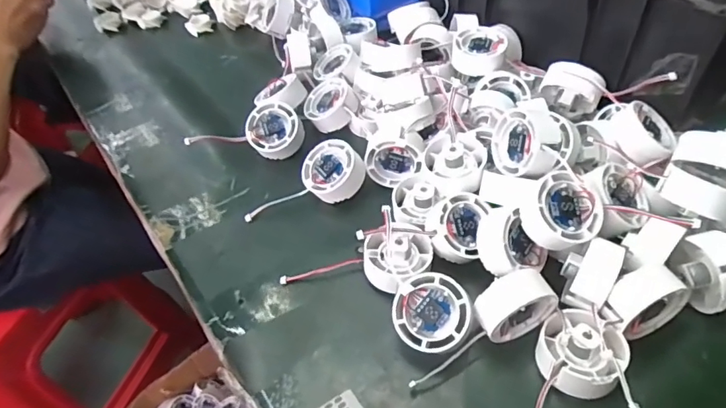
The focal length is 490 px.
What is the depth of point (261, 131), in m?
0.491
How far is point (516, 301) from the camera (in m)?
0.333
